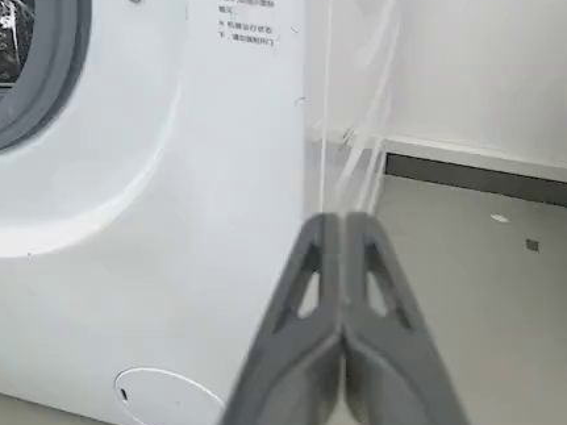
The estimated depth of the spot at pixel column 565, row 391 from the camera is 69.0 cm.
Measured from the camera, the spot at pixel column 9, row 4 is 66.1 cm away.
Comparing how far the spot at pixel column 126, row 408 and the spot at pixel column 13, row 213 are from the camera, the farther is the spot at pixel column 126, row 408.
